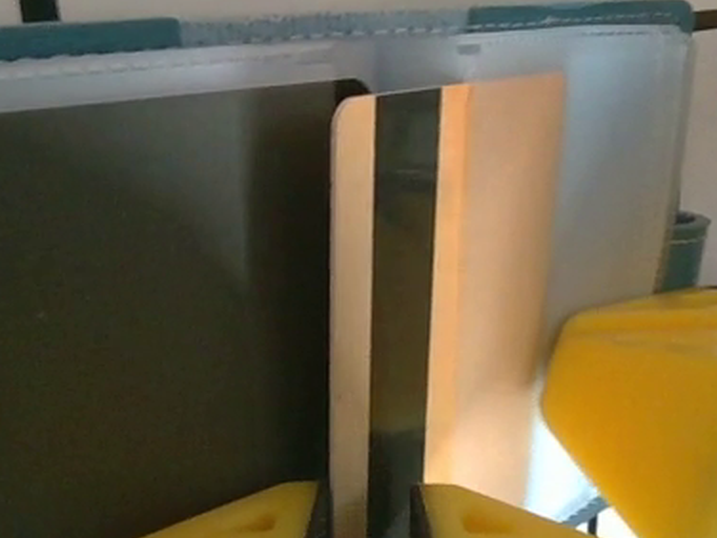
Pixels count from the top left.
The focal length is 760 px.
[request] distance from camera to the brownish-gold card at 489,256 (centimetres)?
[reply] 10.4 centimetres.
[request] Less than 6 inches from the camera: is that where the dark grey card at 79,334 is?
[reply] Yes.
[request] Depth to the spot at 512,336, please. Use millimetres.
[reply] 114 millimetres.
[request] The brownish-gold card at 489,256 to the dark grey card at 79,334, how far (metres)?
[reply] 0.055 metres.
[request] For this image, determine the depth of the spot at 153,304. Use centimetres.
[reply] 7.6 centimetres.
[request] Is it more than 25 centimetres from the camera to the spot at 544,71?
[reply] No.
